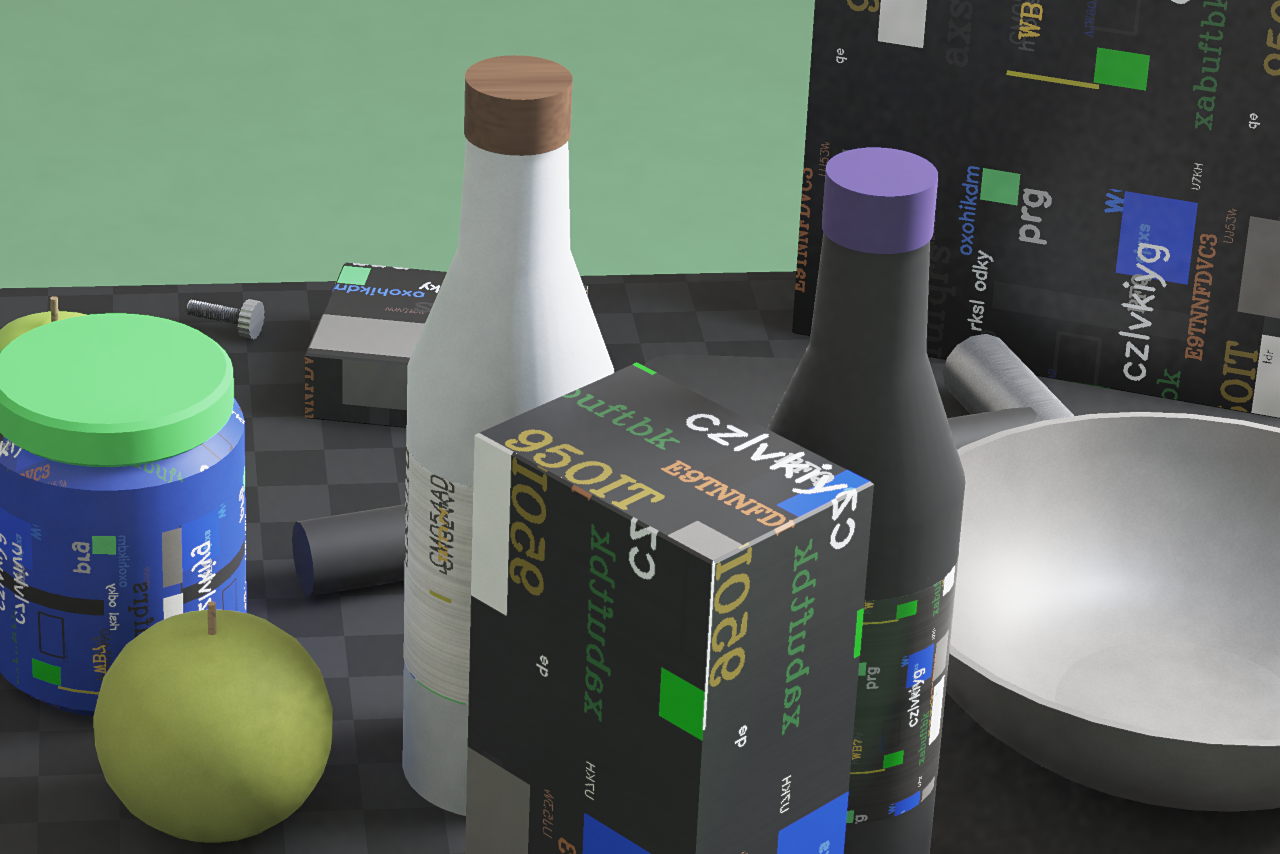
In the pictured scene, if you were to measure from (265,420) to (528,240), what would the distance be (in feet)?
1.007

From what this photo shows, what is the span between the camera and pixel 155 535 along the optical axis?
114.6 centimetres

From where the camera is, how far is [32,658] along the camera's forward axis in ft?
3.842

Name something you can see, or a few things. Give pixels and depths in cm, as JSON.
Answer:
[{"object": "jar", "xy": [113, 494], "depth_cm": 113.5}]

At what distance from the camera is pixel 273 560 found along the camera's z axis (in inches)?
49.83

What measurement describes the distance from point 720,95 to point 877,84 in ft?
7.567

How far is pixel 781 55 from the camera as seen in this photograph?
374.9 centimetres

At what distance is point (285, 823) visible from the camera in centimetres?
113.6

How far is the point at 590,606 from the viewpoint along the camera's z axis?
99.2 cm

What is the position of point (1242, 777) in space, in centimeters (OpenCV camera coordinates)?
(17.5, 10.2, 110.1)

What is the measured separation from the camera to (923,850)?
110.2 centimetres

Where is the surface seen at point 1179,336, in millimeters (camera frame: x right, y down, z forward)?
(196, -33, 1374)

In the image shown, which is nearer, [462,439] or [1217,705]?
[462,439]

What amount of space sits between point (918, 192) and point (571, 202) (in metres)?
2.451

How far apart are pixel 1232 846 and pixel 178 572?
1.084ft

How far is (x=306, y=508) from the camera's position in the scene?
1.296 metres

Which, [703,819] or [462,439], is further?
[462,439]

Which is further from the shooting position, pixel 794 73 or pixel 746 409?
pixel 794 73
